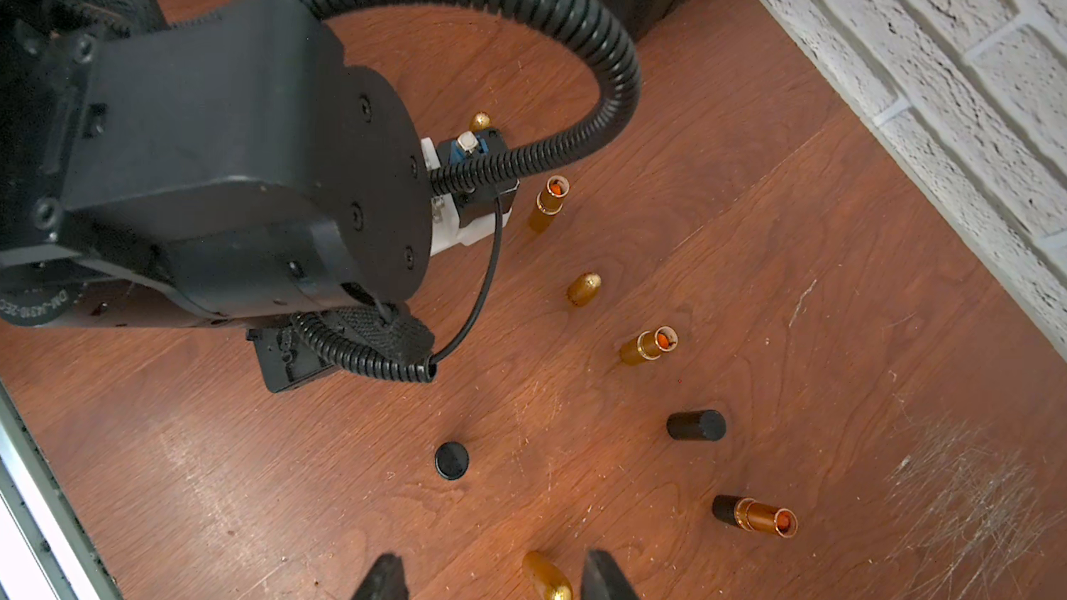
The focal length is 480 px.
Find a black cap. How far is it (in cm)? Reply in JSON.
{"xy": [690, 423], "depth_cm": 34.0}
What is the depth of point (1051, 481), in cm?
40.5
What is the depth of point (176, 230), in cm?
10.7
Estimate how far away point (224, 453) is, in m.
0.32
